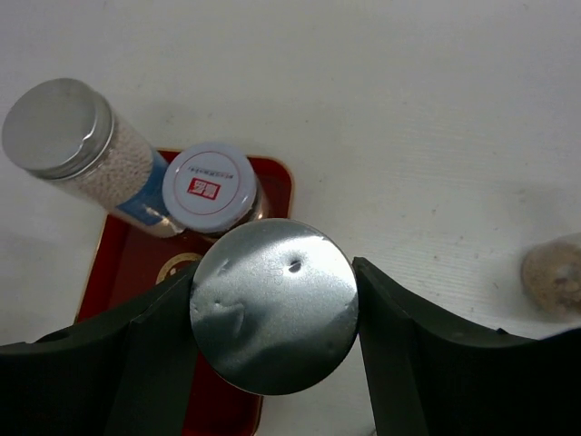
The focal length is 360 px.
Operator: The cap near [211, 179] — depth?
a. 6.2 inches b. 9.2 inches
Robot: b
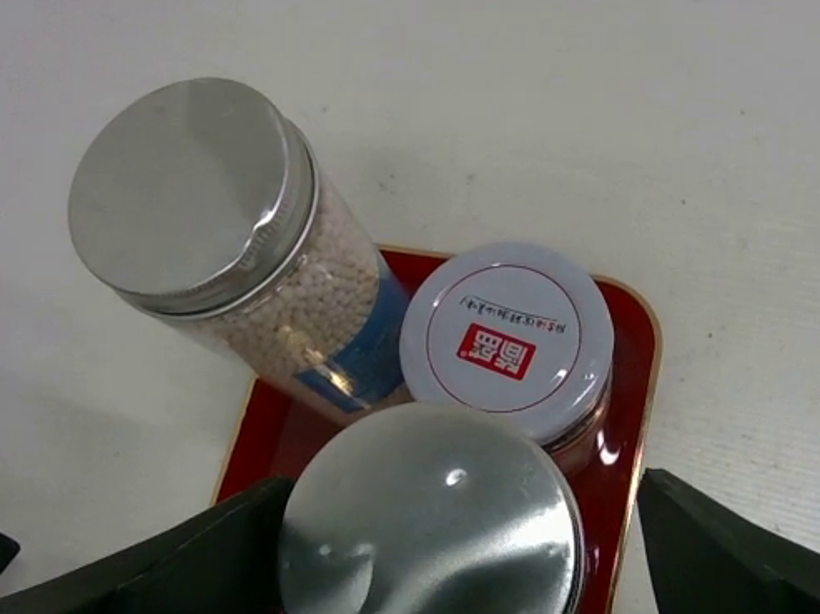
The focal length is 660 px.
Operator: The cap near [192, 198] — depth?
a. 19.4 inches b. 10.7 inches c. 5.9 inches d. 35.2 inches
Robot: c
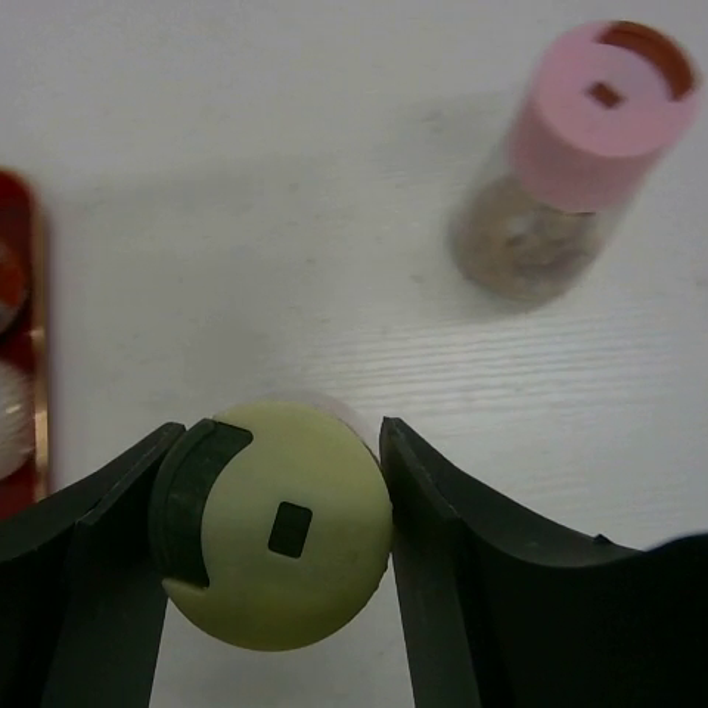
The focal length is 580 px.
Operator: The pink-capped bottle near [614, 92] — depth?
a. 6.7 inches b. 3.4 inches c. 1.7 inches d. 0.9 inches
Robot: a
